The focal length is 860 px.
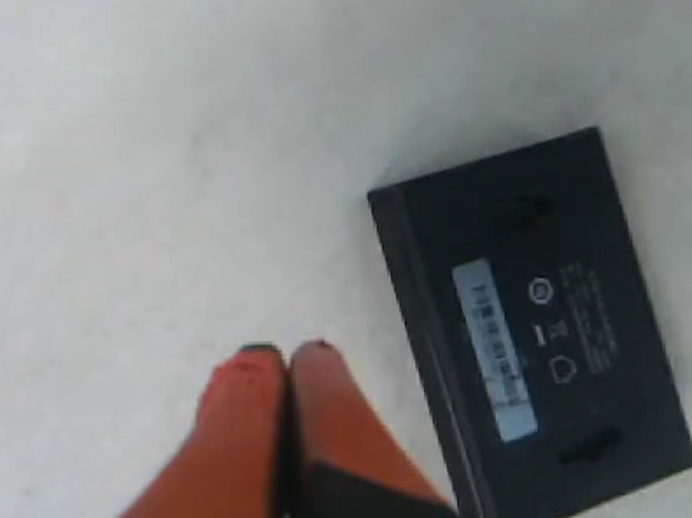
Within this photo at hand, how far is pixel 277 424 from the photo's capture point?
0.096 meters

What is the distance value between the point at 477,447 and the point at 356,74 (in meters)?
0.091

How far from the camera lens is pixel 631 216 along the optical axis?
0.233 m

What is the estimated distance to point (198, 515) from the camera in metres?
0.077

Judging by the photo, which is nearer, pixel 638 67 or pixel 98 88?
pixel 98 88

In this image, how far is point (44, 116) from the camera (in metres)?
0.189

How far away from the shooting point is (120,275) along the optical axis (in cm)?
19.5

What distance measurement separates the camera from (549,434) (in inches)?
7.93

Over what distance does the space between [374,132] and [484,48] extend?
0.037 m

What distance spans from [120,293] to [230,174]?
0.123ft

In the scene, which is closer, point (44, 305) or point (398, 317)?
point (44, 305)

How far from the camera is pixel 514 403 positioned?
0.652ft

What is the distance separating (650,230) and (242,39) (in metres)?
0.118

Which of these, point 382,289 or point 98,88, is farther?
point 382,289

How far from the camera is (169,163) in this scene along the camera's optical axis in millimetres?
197

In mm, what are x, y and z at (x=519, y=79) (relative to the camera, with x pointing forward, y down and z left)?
(223, -46, -45)

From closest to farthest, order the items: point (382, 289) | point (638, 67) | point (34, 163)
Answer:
1. point (34, 163)
2. point (382, 289)
3. point (638, 67)

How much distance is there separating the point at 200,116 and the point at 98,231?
0.117 feet

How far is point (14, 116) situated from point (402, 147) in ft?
0.303

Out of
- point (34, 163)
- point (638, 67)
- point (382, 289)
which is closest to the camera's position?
point (34, 163)

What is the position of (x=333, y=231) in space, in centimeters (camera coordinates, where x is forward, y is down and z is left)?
(20.9, -0.7, 0.3)

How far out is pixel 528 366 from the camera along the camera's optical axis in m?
0.200

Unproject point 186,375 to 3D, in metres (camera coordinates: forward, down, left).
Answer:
(0.200, 0.027, 0.037)
